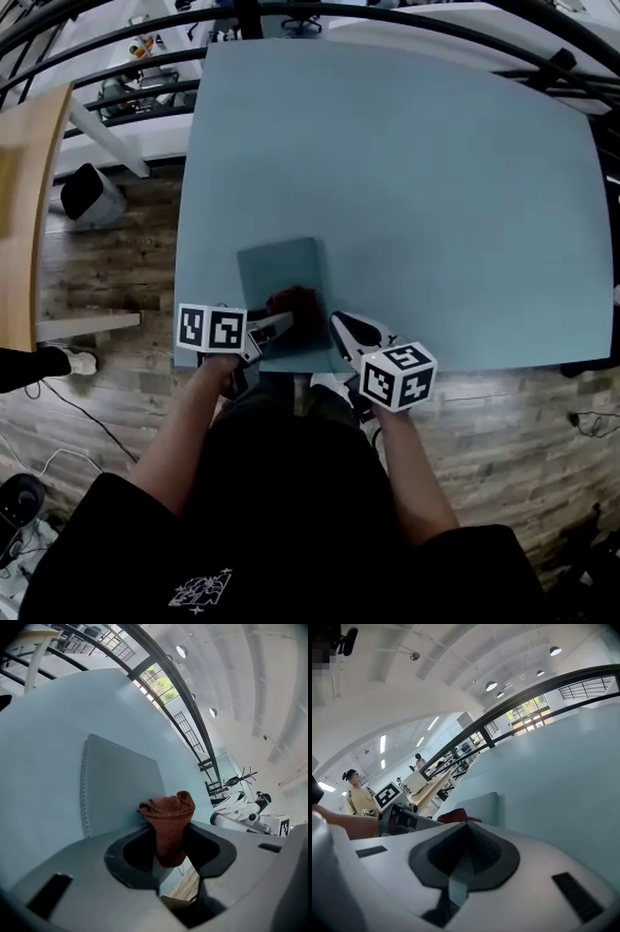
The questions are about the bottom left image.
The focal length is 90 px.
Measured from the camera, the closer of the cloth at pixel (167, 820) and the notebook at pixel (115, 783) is the cloth.
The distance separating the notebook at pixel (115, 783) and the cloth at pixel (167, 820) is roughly 3.0 inches.
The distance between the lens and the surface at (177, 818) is 3.1 inches.
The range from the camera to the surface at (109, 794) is 3.9 inches.
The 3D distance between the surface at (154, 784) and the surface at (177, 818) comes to 3.9 inches.
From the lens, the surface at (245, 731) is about 112.0 inches away.
